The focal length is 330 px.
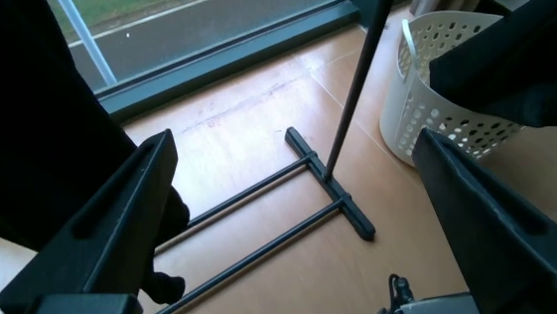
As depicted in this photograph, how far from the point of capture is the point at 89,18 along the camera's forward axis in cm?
83.4

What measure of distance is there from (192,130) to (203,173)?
162 mm

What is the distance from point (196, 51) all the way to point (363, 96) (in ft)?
1.97

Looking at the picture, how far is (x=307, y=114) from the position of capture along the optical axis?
1084 mm

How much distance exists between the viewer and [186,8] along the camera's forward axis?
38.24 inches

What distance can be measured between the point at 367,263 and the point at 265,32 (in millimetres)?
869

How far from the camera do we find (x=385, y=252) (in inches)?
33.67

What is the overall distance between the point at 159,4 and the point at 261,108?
0.43 metres

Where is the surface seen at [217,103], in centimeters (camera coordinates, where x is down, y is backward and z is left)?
(-17.9, -109.4, 20.5)

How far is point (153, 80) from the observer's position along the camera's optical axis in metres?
1.06

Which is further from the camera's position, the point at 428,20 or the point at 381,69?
the point at 381,69

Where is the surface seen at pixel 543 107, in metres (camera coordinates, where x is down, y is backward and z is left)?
(-0.087, -0.579, -0.471)

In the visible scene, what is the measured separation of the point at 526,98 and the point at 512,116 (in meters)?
0.05

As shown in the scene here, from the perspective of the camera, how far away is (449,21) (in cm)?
93.0

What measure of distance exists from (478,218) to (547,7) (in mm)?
575

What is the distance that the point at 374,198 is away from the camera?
0.94m

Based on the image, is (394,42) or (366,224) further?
(394,42)

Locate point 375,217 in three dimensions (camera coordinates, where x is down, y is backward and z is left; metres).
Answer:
(0.167, -0.906, -0.269)

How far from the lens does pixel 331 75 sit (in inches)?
46.73

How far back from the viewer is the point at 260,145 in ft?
3.33

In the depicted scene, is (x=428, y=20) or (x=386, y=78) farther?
(x=386, y=78)
